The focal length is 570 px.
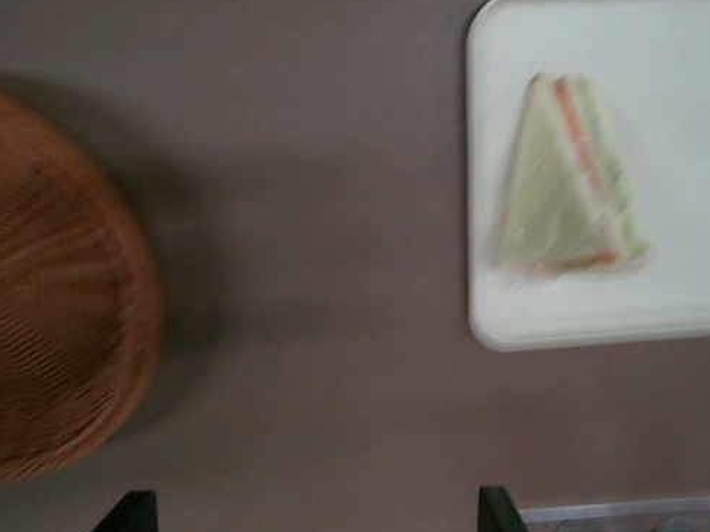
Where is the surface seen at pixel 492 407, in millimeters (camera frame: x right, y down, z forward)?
(119, 122, 479)

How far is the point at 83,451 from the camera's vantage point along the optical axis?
426 millimetres

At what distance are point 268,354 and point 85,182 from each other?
0.611 feet

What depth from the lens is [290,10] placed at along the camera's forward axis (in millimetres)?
393

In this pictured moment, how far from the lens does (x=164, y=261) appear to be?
0.443m

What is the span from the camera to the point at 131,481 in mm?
499

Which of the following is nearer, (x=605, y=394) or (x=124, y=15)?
(x=124, y=15)

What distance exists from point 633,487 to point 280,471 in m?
0.324

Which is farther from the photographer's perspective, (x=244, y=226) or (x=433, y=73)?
(x=244, y=226)

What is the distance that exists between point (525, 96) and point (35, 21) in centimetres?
33.9

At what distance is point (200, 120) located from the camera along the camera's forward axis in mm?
414

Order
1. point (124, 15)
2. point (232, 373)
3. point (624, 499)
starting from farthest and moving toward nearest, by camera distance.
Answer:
point (624, 499) > point (232, 373) > point (124, 15)

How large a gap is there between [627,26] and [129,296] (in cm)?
39.9

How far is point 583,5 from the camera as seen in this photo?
38.9cm

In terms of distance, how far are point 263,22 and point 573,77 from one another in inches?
8.78

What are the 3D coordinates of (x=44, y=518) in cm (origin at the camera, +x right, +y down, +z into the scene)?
(-27.1, 22.1, 50.9)

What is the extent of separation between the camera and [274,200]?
16.92 inches

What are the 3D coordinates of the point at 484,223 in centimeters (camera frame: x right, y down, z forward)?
(10.0, -3.2, 43.0)

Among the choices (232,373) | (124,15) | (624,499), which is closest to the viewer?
(124,15)

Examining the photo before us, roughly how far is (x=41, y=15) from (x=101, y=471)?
0.358m

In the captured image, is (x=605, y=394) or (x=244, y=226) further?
(x=605, y=394)

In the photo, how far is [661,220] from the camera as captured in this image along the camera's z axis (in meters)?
0.429

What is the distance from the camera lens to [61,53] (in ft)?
1.318
